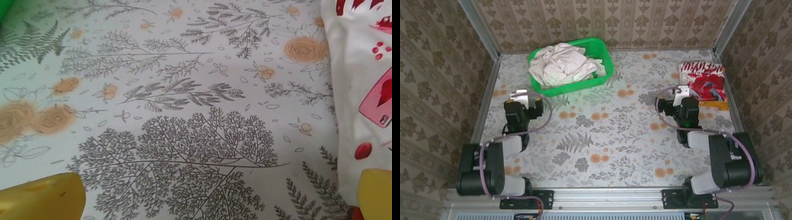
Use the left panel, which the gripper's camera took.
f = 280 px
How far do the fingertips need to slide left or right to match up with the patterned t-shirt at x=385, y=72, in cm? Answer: Around 11.0 cm to the right.
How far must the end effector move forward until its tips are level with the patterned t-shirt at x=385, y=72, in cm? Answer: It's 9.4 cm.
